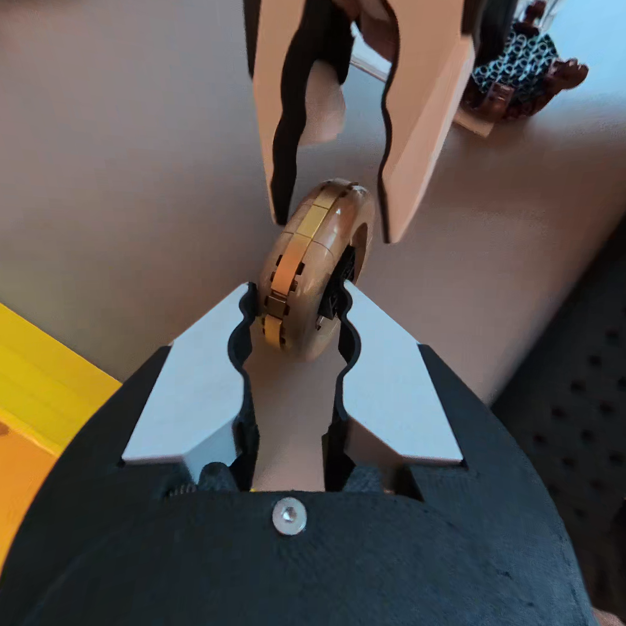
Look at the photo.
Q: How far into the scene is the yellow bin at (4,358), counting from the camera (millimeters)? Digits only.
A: 140
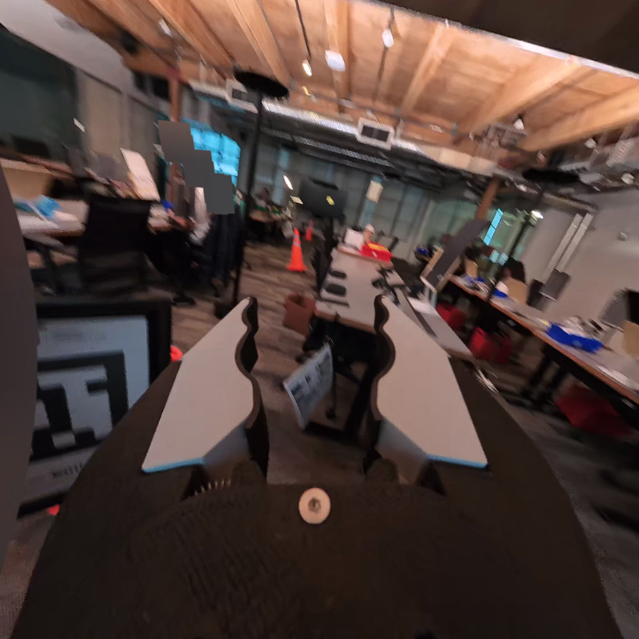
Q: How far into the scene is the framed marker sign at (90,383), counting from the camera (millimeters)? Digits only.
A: 313
